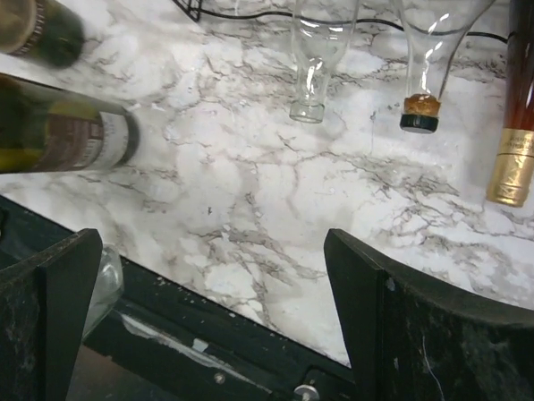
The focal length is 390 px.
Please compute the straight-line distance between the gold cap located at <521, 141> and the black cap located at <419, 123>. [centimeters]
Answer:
8.4
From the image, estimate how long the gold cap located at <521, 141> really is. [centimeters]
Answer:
6.0
